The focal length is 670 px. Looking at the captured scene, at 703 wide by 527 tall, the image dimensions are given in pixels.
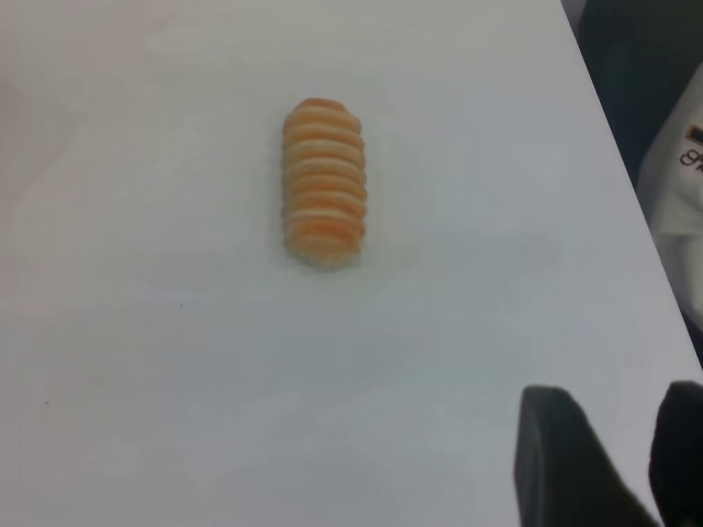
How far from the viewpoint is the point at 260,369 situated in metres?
0.45

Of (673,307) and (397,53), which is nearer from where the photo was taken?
(673,307)

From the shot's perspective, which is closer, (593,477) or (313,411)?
(593,477)

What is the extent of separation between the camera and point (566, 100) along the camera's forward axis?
0.59 m

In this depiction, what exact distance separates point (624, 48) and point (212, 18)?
1.403 ft

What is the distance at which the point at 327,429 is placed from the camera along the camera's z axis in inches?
16.76

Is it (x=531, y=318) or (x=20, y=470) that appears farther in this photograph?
(x=531, y=318)

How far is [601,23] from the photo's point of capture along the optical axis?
0.72m

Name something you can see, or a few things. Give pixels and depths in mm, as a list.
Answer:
- white bag (681, 165): 651 mm

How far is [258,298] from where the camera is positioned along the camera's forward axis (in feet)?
1.55

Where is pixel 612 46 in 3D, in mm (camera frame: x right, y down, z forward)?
(284, -238, 719)

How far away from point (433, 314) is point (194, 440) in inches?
7.13

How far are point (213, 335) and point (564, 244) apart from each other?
26.9 cm

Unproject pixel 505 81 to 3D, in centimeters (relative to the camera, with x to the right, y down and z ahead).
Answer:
(14.2, -16.7, 59.7)

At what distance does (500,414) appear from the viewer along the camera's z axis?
437 millimetres

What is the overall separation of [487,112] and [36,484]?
1.442ft

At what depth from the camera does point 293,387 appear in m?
0.44

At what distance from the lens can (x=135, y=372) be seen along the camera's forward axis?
0.44m
